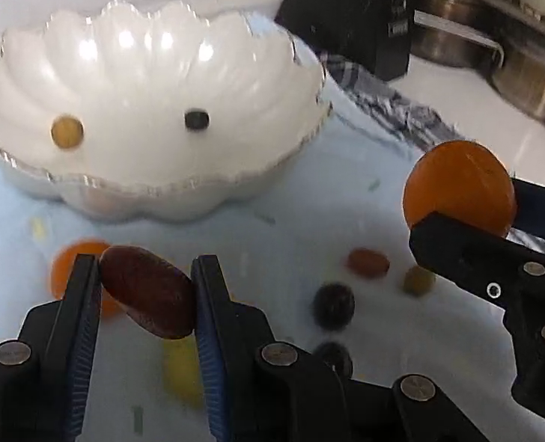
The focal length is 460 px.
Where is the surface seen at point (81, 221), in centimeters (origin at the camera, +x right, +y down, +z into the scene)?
(-12.8, 0.2, 29.2)

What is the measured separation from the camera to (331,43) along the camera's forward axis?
514 millimetres

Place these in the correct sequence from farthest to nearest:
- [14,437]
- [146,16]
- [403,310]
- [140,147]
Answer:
1. [146,16]
2. [140,147]
3. [403,310]
4. [14,437]

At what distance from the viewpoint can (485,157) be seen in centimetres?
15.4

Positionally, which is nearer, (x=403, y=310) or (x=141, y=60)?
(x=403, y=310)

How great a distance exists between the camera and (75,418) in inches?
2.76

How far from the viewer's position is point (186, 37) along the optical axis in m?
0.426

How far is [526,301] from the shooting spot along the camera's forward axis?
0.111 meters

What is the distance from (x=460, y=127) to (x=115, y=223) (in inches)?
15.16

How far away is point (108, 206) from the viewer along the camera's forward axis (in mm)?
252

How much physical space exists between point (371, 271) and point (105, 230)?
0.180 m

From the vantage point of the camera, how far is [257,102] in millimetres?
398

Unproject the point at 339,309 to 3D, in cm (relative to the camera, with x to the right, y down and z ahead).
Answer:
(4.1, 5.2, 26.7)

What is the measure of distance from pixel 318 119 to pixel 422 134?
0.601 feet

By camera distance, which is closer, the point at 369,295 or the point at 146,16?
the point at 369,295

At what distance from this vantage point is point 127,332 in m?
0.246

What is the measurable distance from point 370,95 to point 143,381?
0.383 meters

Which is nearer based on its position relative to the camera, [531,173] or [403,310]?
[403,310]

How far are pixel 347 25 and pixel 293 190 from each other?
0.244 m

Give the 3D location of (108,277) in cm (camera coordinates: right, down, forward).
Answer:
(-4.3, 1.6, 11.6)

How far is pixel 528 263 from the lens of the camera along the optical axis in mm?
118

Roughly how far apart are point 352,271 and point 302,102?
0.141m

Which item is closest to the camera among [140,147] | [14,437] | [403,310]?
[14,437]
